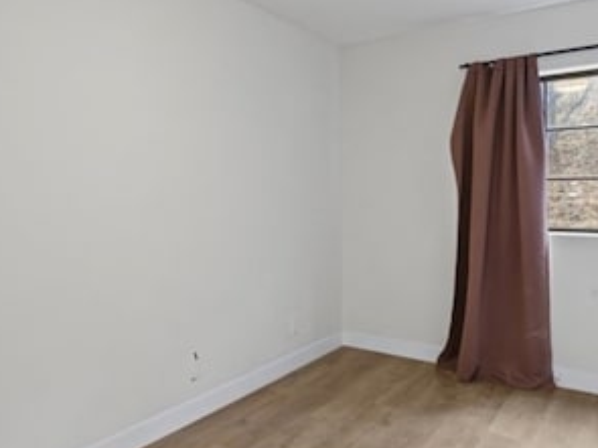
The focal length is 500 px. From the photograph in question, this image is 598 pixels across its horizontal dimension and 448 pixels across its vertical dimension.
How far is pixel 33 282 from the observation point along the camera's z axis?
1933mm

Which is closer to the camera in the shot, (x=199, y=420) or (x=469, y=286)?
(x=199, y=420)

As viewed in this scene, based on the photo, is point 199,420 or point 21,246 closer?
point 21,246

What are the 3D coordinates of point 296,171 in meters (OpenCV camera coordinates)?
(-0.06, -0.40, 3.88)

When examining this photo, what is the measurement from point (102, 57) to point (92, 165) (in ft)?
1.71

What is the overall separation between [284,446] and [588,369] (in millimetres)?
2204

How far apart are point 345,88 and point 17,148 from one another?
3111 millimetres

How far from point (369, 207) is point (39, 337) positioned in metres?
3.01

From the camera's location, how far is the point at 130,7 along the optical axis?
2392mm

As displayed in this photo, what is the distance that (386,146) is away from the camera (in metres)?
4.32

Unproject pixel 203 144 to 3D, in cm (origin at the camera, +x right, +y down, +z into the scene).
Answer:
(-58, -47, 292)

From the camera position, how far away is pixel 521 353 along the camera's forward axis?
380 cm

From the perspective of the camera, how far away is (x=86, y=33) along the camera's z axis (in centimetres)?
215

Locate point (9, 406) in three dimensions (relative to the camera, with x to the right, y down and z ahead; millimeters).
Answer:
(-1172, 744, 1832)

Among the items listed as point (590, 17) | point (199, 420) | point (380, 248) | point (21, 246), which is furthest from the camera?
point (380, 248)

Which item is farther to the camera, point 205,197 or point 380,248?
point 380,248

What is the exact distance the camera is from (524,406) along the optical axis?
3.48 meters

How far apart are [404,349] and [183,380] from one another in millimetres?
2102

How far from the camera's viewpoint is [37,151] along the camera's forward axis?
1.94 m

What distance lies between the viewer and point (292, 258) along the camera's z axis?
3830 millimetres

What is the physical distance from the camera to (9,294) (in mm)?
1836

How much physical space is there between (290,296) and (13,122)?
243cm

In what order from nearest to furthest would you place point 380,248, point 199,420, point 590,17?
point 199,420
point 590,17
point 380,248
